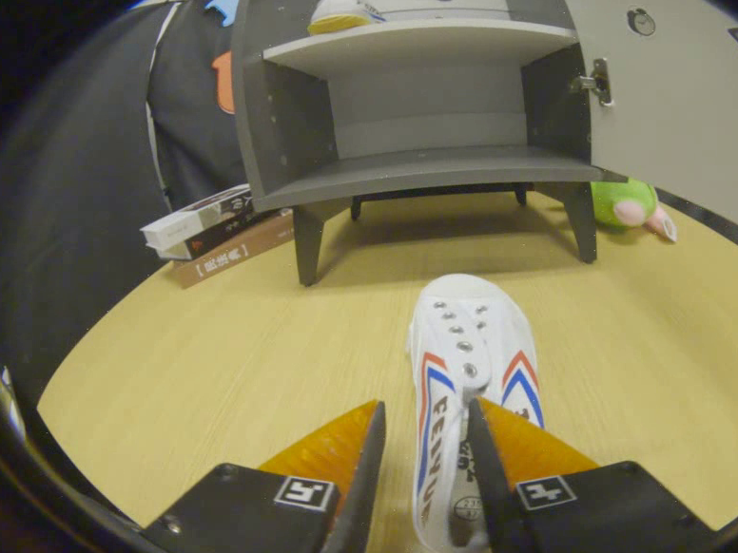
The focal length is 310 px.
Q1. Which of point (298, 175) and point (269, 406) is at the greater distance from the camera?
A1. point (298, 175)

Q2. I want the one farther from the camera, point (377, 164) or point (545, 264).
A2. point (377, 164)

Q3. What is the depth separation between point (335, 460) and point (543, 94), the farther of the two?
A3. 21.4 cm

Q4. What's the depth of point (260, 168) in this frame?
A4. 27.1 cm

